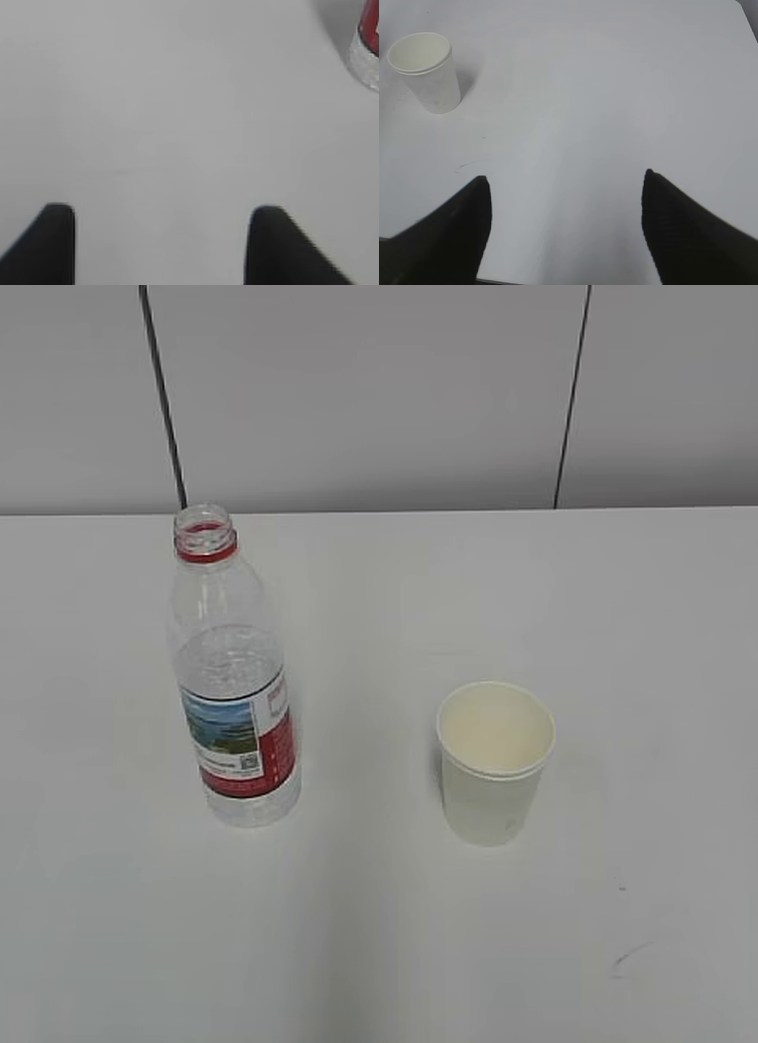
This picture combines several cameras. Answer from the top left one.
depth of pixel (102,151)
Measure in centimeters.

about 42 cm

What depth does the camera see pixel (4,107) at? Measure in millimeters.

about 437 mm

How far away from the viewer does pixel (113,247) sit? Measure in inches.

about 15 in

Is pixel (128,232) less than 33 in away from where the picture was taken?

yes

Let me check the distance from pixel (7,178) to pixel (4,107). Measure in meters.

about 0.06 m

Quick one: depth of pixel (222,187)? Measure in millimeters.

about 405 mm

